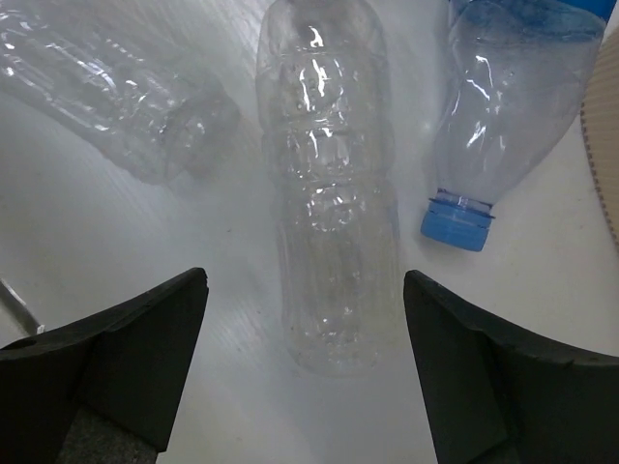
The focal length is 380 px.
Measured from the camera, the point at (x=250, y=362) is twenty-four centimetres away.
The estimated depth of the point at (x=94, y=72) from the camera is twenty-one centimetres.
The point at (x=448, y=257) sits twenty-three centimetres from the camera.
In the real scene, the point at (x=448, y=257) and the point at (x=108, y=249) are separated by twenty centimetres, point to point.
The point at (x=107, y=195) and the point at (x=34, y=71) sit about eight centimetres from each other.
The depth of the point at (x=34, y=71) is twenty-one centimetres.
